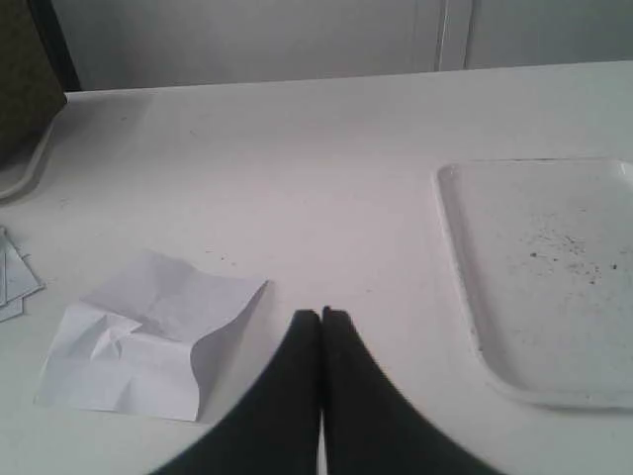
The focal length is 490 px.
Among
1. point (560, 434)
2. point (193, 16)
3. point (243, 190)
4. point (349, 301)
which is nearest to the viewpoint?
point (560, 434)

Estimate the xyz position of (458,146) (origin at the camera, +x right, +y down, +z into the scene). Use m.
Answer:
(0.152, -0.073, 0.516)

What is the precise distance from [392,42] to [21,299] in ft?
2.790

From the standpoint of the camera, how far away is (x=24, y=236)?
0.430m

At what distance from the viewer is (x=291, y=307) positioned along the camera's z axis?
0.345m

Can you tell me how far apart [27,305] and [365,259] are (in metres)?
0.253

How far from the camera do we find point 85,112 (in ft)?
2.095

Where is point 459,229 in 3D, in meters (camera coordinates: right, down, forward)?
(0.120, 0.011, 0.404)

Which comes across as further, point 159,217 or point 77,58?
point 77,58

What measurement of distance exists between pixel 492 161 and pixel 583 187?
8.2cm

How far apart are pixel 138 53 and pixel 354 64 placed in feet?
1.472

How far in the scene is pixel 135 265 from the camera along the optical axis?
14.74 inches

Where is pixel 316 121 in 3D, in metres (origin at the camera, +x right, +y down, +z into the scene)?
(0.002, -0.113, 0.585)

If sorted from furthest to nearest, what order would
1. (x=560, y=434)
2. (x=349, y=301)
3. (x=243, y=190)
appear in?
(x=243, y=190) → (x=349, y=301) → (x=560, y=434)

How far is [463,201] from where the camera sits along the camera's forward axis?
435mm

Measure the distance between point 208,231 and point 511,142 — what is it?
330 millimetres

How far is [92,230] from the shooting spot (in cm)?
43.3

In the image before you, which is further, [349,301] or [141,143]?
[141,143]

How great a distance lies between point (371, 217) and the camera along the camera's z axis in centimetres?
42.6

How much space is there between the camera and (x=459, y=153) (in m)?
0.505

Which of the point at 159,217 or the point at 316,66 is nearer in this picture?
the point at 159,217

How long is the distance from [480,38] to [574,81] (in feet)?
1.410

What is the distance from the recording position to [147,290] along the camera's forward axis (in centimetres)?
35.3
